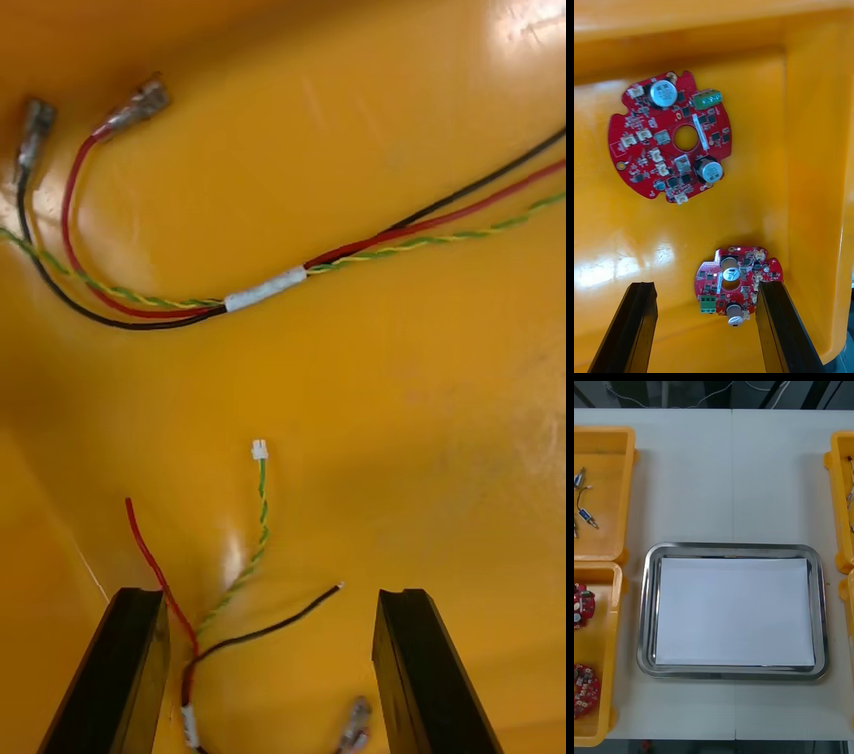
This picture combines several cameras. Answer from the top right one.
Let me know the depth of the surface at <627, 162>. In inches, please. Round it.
6 inches
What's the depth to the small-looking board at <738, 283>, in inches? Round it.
9 inches
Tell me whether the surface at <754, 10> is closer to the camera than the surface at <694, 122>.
yes
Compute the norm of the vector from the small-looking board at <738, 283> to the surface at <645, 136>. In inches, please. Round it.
7 inches
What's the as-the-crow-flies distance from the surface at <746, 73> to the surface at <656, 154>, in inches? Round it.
4 inches
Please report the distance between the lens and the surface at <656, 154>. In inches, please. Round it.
6 inches
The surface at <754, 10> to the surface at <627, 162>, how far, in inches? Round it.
5 inches
